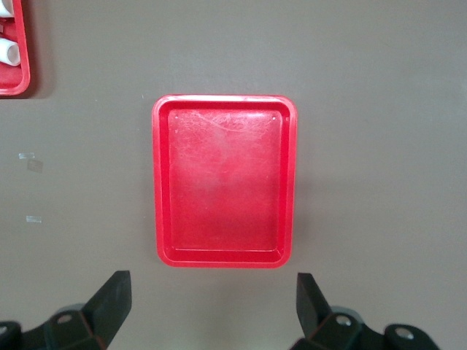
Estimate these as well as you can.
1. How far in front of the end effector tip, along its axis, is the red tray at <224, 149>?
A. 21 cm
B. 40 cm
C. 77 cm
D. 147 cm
B
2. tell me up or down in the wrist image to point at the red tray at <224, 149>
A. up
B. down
A
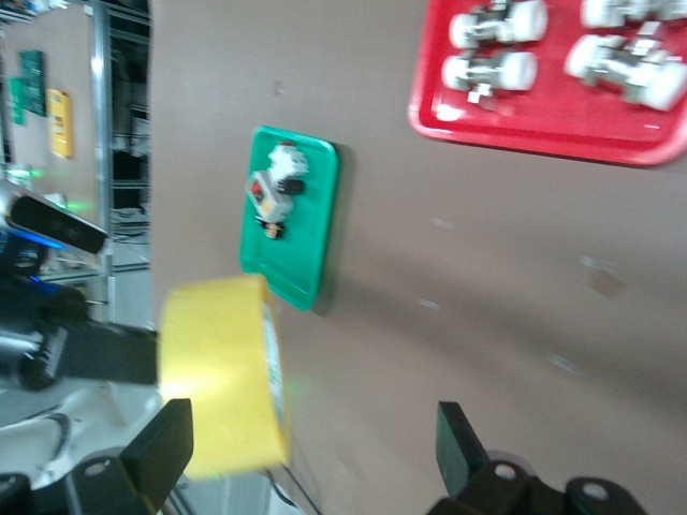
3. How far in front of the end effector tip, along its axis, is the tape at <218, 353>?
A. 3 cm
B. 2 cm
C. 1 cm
A
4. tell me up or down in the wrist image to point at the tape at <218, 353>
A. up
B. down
A
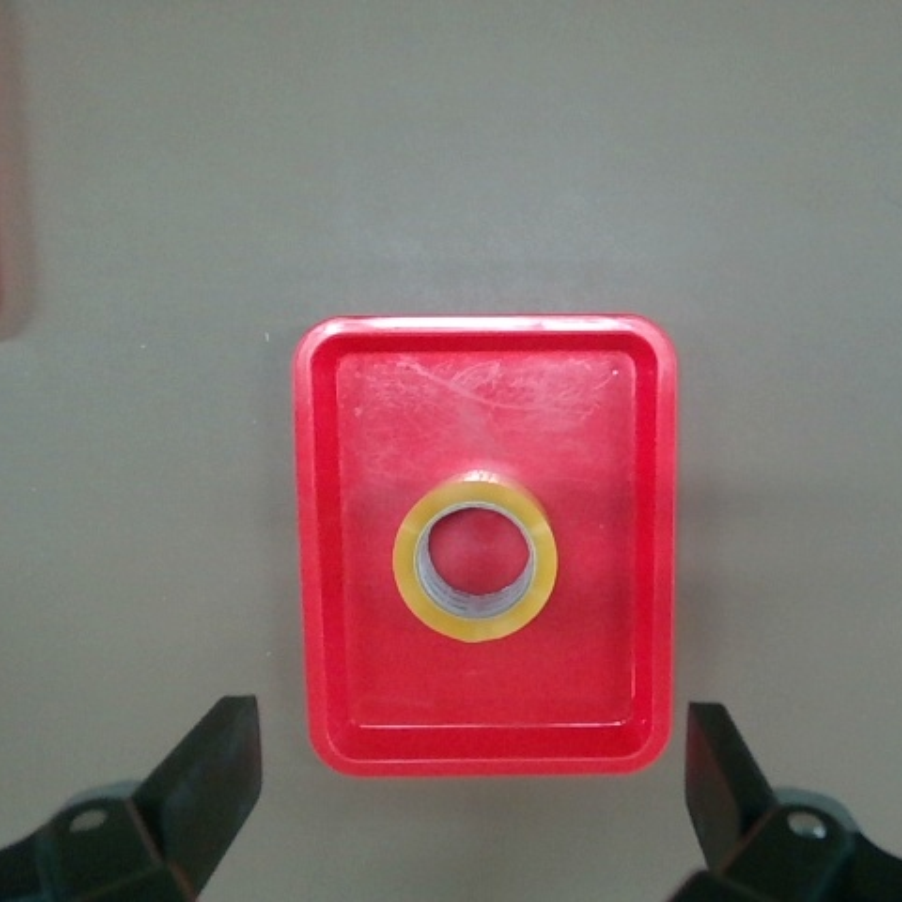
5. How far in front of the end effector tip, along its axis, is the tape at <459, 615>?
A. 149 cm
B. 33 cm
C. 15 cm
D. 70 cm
B
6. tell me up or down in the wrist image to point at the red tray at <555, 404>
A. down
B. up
B
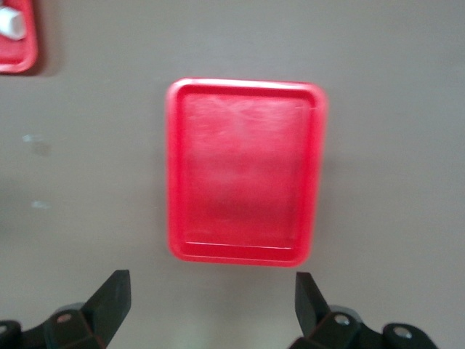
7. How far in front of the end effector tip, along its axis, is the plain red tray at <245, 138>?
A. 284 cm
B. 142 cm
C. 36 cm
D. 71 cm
C
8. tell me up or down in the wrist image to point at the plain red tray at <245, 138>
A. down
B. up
B
